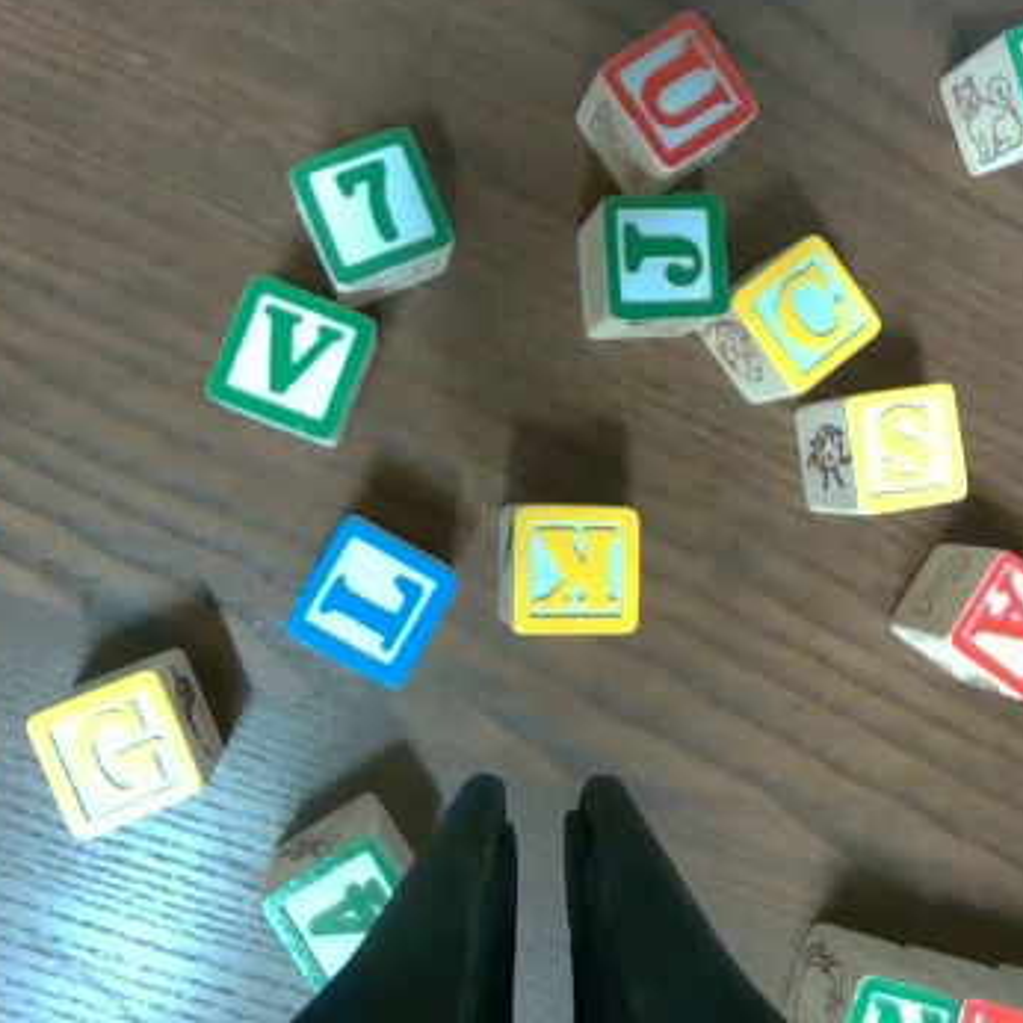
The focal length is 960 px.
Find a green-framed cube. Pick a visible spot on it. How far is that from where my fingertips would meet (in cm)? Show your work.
Where the fingertips would meet: at (524, 832), depth ≈ 9.5 cm
Green-framed cube: at (300, 344), depth ≈ 21.7 cm
Ahead = object depth - fingertip depth = 21.7 - 9.5 = 12.2 cm
Right of the fingertips ≈ -5.2 cm
Down from the fingertips ≈ -6.7 cm
Total distance = sqrt(ahead^2 + right^2 + down^2) = sqrt(12.2^2 + (-5.2)^2 + (-6.7)^2) = 14.9 cm
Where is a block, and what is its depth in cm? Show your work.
Location: (128, 743)
Opposite edges: (99, 678), (156, 811)
Size in pixels = sqrt((156 - 99)^2 + (811 - 678)^2) = 145 px
Physical size ≈ 3.2 cm
Depth = focal length * physical size / size in pixels = 960 * 3.2 / 145 = 21.2 cm
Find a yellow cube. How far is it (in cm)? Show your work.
Location: (569, 545)
Opposite edges: (501, 570), (640, 570)
Size in pixels = 640 - 501 = 139 px
Physical size ≈ 3.3 cm
Depth = focal length * physical size / size in pixels = 960 * 3.3 / 139 = 22.8 cm
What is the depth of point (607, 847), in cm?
7.7
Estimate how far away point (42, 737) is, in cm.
20.8
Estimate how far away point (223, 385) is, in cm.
21.4
